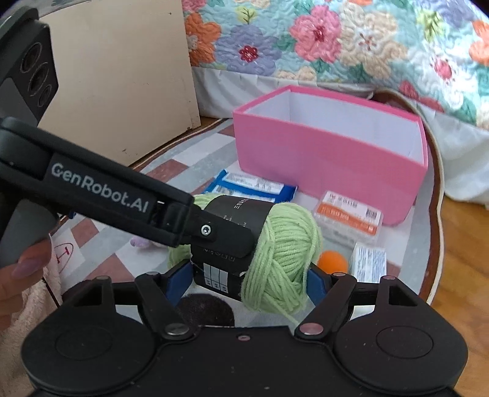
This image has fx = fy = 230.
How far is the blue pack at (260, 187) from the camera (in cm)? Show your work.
Actual size ≈ 12.5 cm
Edge pixels: (213, 181), (294, 192)
Size in the image = √((294 − 213)² + (192 − 181)²) = 82 px
Distance from the camera = focal length × actual size / size in the image = 230 × 12.5 / 82 = 35.1 cm
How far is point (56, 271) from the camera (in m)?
0.246
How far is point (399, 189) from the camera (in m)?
0.235
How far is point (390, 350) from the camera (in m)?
0.040
